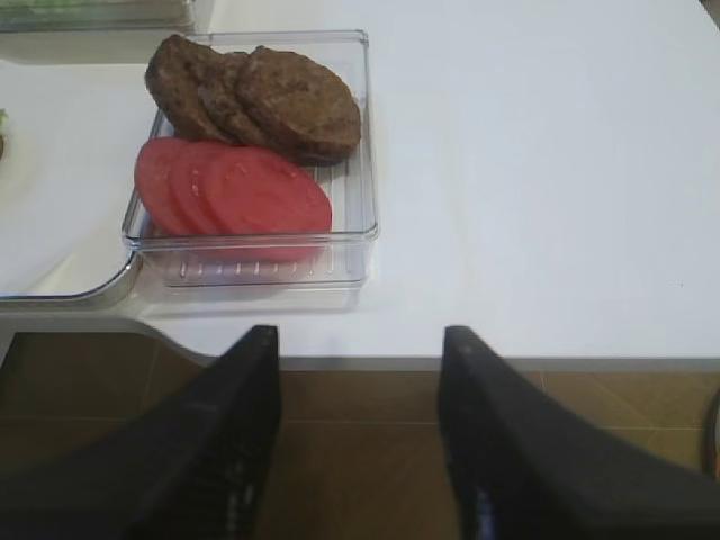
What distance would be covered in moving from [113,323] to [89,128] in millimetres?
168

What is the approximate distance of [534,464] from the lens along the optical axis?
65 mm

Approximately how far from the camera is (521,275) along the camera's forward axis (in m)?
0.330

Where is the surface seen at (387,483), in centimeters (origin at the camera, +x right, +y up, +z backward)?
(4.8, -45.0, -107.9)

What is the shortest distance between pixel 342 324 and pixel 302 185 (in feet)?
0.316

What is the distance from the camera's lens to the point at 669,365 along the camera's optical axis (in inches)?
11.83

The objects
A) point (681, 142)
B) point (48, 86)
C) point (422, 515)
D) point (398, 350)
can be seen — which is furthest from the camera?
point (422, 515)

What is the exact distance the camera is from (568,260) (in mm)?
337

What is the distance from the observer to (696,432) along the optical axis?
1126mm

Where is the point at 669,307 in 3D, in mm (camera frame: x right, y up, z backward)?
(175, -31, -316)

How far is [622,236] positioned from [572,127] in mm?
104

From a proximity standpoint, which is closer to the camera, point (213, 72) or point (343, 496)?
point (213, 72)

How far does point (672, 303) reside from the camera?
319 millimetres

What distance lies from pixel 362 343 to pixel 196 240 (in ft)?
0.343

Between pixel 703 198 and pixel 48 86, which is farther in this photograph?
pixel 48 86

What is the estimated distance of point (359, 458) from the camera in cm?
110.5

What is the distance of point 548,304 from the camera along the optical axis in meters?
0.318
